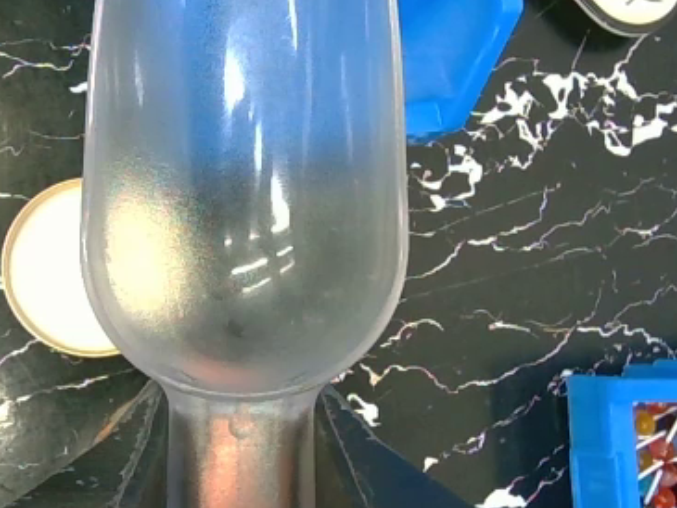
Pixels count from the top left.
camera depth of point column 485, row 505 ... 417 millimeters
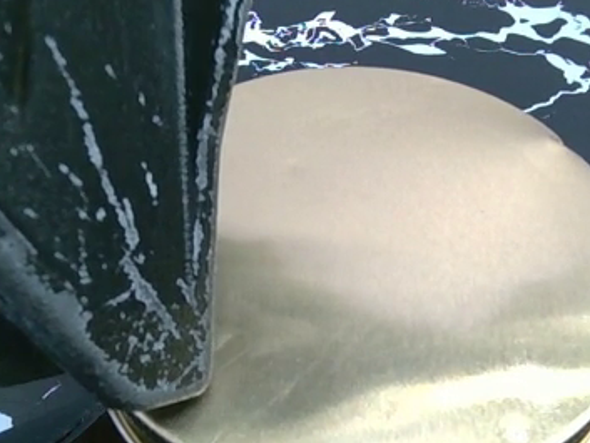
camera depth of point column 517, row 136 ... 107 millimeters
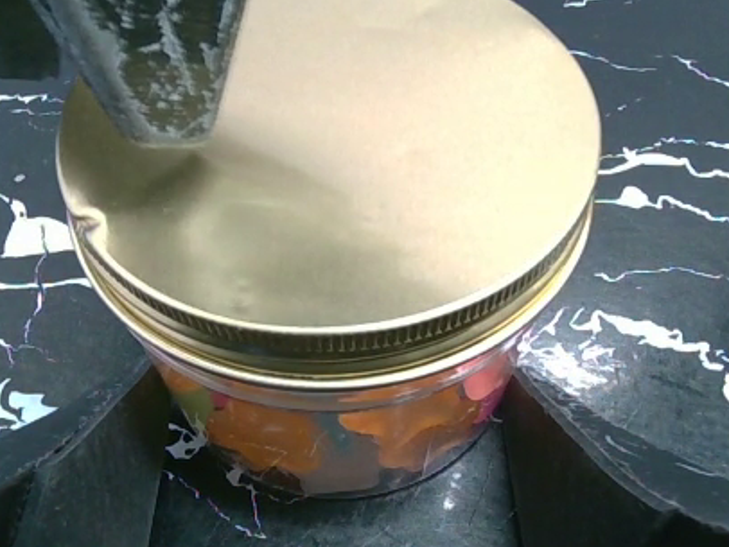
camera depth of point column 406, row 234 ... 93 millimeters
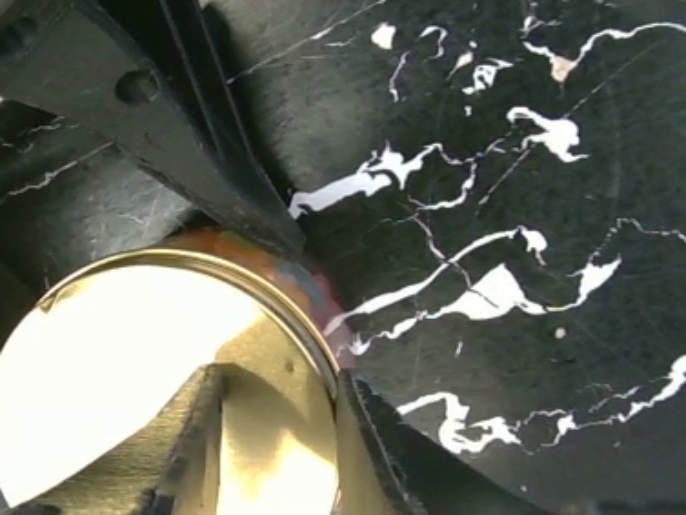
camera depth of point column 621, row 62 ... 201 millimeters
